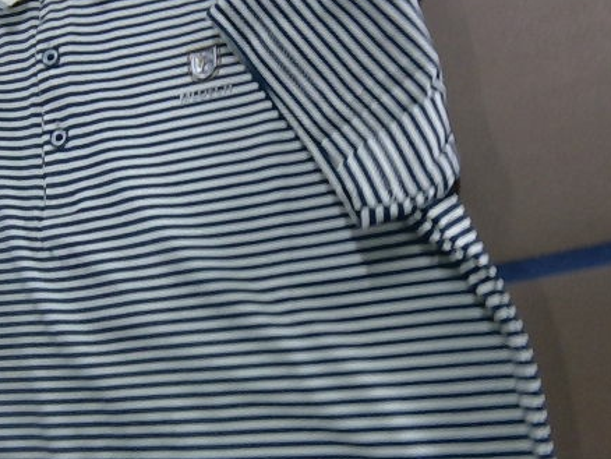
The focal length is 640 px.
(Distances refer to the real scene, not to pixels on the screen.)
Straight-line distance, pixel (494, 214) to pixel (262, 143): 4.8 inches.
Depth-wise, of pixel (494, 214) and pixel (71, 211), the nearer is pixel (494, 214).
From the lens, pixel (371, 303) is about 11.8 inches away.
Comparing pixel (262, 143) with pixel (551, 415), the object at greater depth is pixel (262, 143).
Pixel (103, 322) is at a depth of 13.7 inches.
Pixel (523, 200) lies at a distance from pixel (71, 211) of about 9.5 inches.
